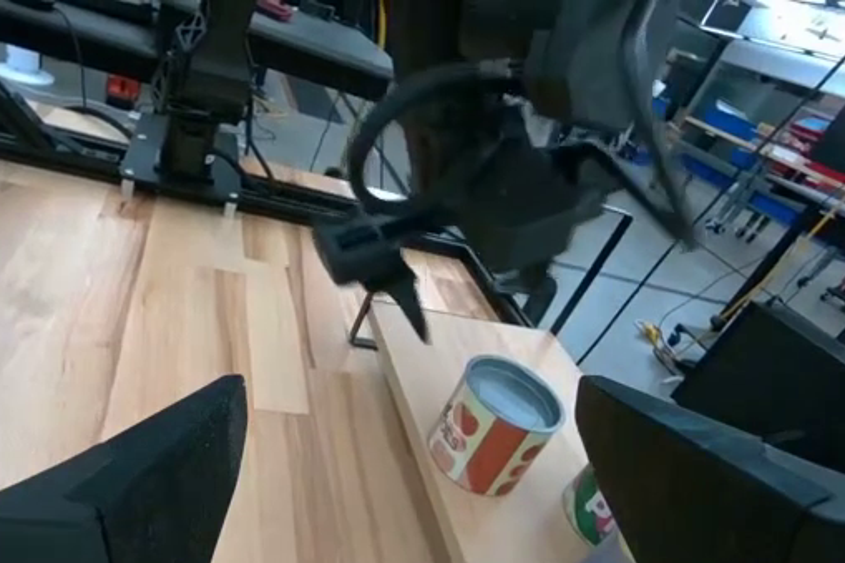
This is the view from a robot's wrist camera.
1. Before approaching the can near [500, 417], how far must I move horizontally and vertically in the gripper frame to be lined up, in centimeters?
Right by 6.1 cm, then down by 10.9 cm
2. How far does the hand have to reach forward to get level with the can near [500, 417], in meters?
About 0.161 m
